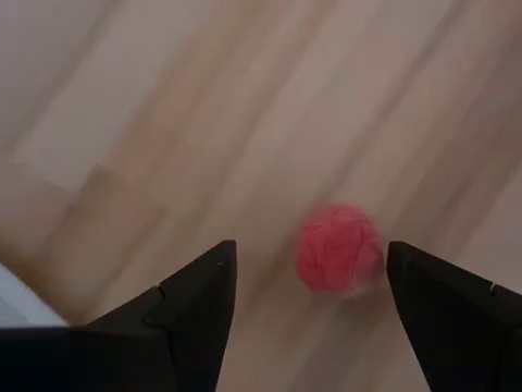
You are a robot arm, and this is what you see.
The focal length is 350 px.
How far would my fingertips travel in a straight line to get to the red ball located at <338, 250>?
1.1 cm

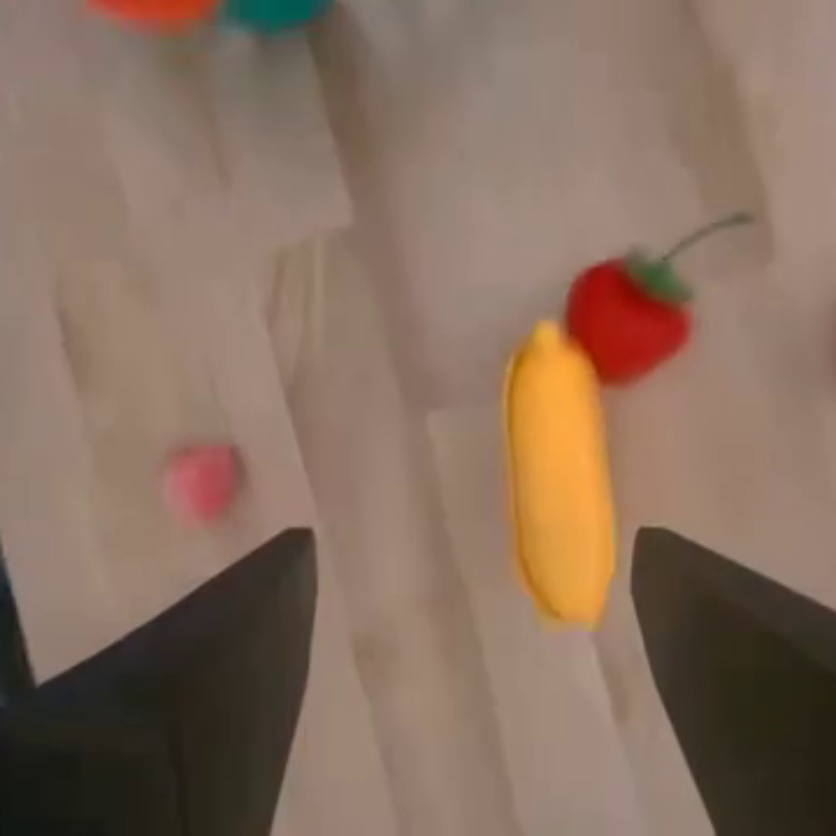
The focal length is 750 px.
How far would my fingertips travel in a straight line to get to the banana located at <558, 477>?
13.3 cm

